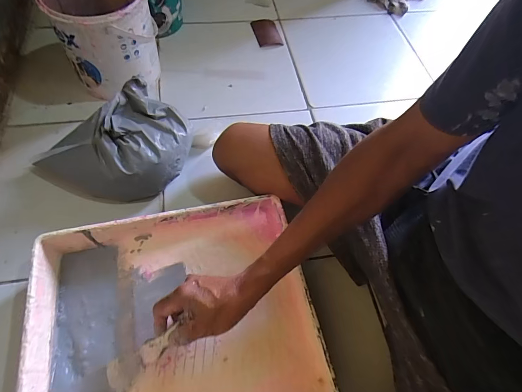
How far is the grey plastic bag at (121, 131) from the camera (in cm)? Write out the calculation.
Opposite edges: (77, 193), (176, 109)
Physical size ≈ 22.0 cm
Size in pixels = √((176 - 77)² + (193 - 109)²) = 130 px
Focal length ≈ 320 px
Depth = focal length × physical size / size in pixels = 320 × 22.0 / 130 = 54.2 cm
